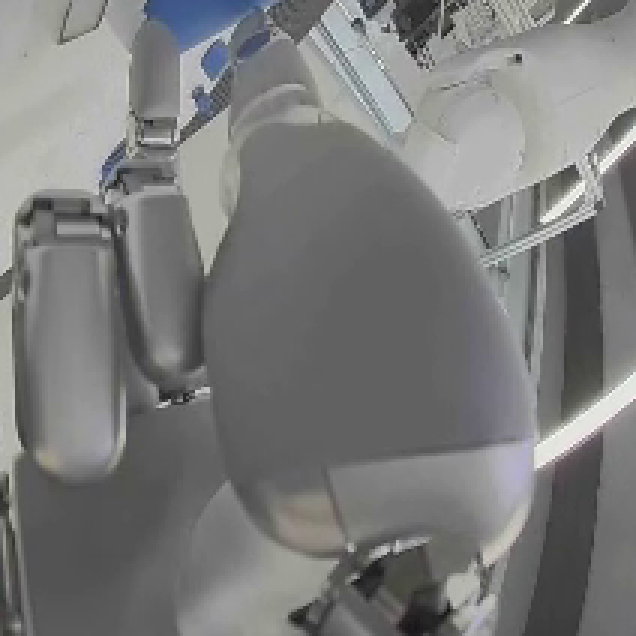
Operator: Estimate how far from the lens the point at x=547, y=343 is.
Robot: 264.8 centimetres
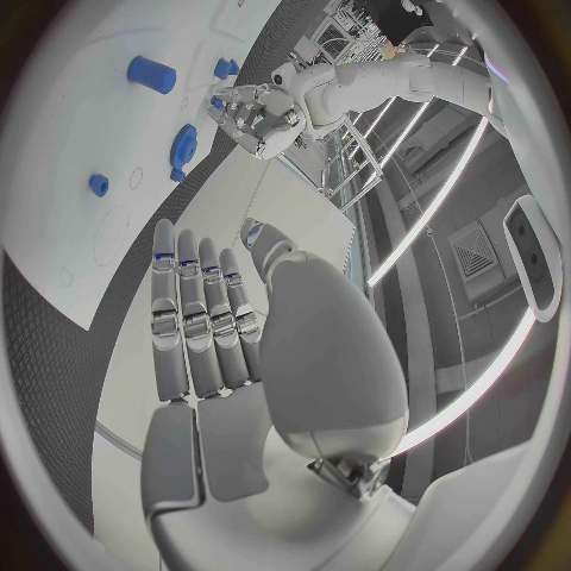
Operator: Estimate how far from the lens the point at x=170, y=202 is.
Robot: 27.8 centimetres
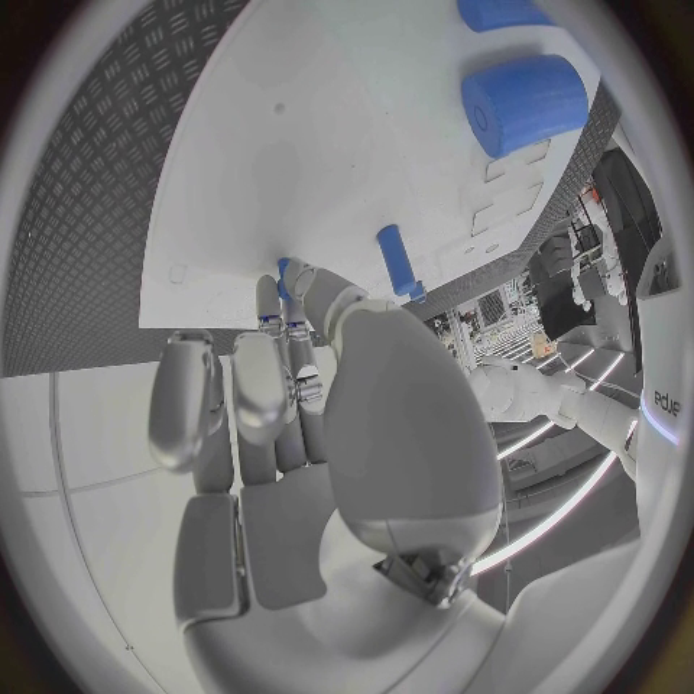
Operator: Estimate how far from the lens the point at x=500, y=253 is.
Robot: 23.6 centimetres
